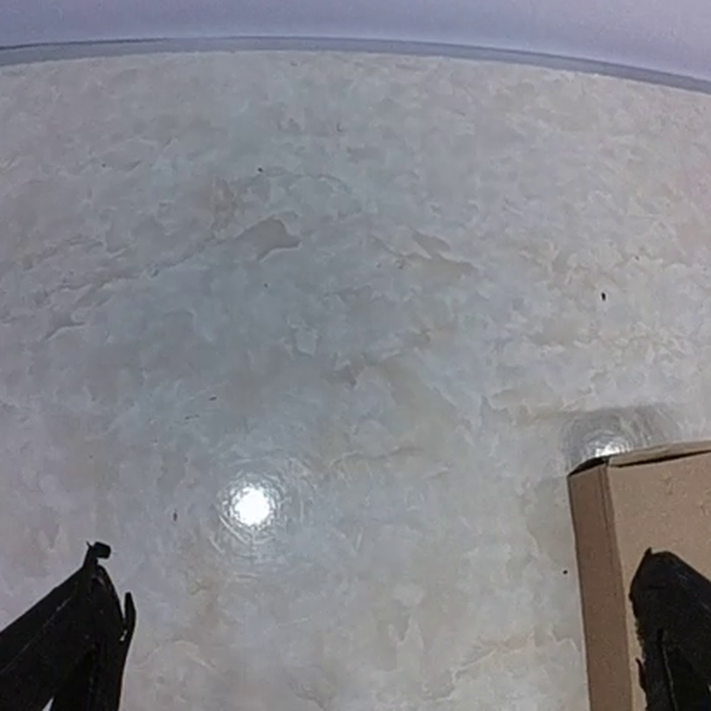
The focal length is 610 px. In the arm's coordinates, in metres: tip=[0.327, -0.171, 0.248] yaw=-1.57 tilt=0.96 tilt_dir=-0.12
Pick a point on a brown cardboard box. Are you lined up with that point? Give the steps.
Brown cardboard box: at (661, 496)
Going straight down, the gripper lands at: (302, 599)
Error right in the image ≈ 0.195 m
Error up in the image ≈ 0.044 m
Image right, in the arm's axes = (cos(yaw), sin(yaw)) = (cos(-1.57), sin(-1.57)) = (0.001, -1.000)
Image up, in the arm's axes = (-sin(yaw), cos(yaw)) = (1.000, 0.001)
Move = error right * image right + error up * image up = 0.195 * (0.001, -1.000) + 0.044 * (1.000, 0.001) = (0.044, -0.195) m
New position = tip + move = (0.327, -0.171) + (0.044, -0.195) = (0.371, -0.366) m
Distance to move = sqrt(0.044^2 + (-0.195)^2) = 0.200 m
Lined up (within 0.02 m)? 0.200 >= 0.02, so no
